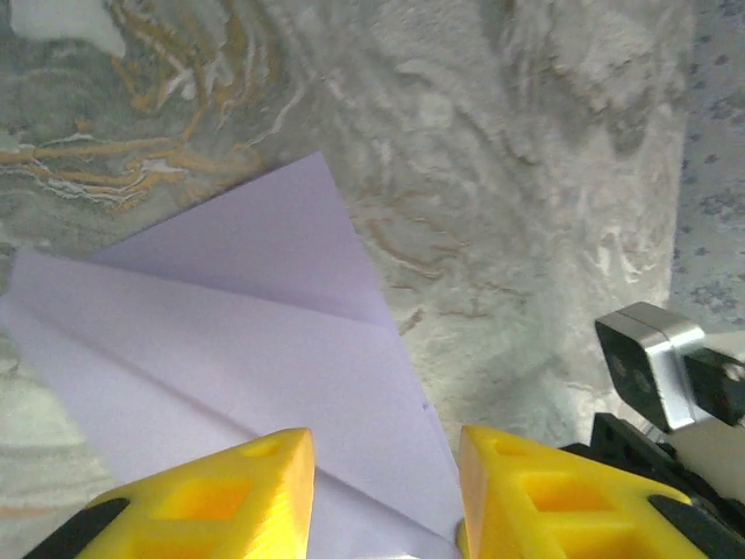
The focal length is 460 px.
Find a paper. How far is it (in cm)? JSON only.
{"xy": [234, 323], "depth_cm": 13.8}
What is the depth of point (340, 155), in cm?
16.0
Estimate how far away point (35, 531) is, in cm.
10.7
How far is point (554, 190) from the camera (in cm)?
28.5
